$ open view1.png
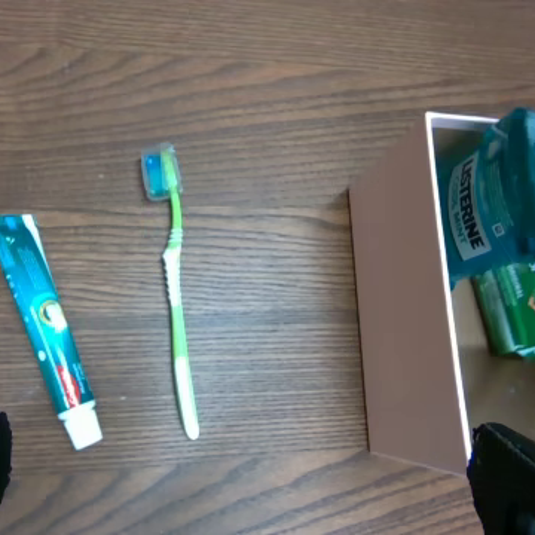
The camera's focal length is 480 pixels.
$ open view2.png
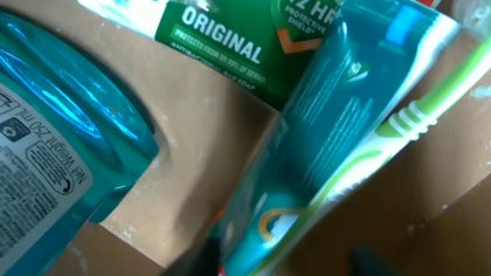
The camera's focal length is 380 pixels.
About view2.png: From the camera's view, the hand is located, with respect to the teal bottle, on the right.
